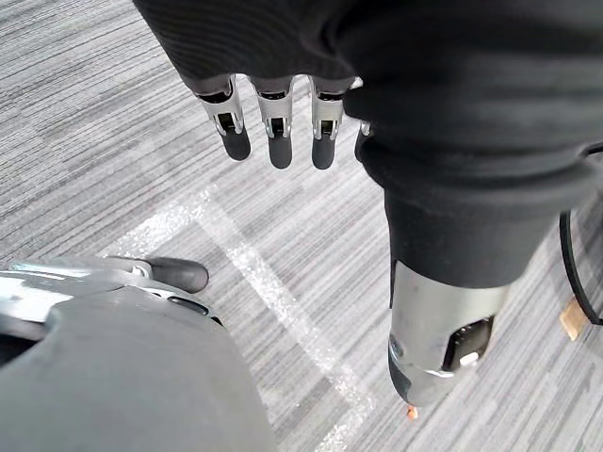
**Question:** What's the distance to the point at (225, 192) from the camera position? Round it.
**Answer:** 60 cm

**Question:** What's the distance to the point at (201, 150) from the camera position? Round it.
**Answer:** 59 cm

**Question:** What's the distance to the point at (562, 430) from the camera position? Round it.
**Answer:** 86 cm

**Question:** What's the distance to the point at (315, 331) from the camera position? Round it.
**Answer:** 64 cm

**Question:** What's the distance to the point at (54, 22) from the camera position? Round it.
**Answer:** 53 cm

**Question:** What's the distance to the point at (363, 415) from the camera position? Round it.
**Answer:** 66 cm

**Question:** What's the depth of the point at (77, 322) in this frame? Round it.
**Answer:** 19 cm

